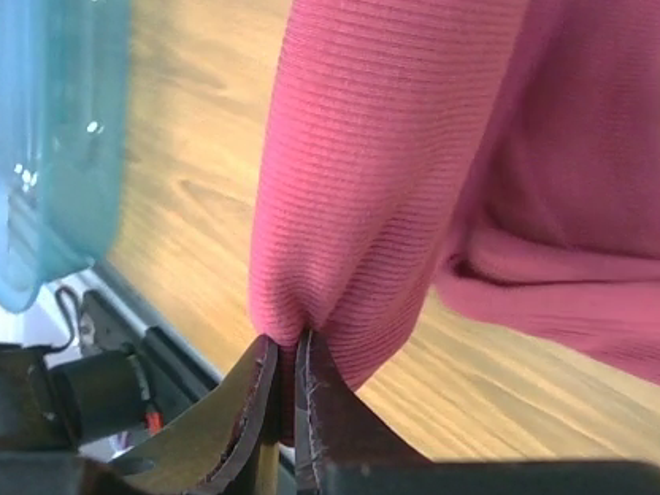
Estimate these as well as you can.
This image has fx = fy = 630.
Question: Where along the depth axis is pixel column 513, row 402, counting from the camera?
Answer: Roughly 25.5 cm.

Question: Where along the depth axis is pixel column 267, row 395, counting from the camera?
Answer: Roughly 10.1 cm.

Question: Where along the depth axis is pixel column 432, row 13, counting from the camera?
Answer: Roughly 12.3 cm.

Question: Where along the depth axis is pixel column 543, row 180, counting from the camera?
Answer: Roughly 21.9 cm.

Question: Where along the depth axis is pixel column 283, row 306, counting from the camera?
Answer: Roughly 13.7 cm.

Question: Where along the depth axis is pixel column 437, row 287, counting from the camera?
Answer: Roughly 25.2 cm.

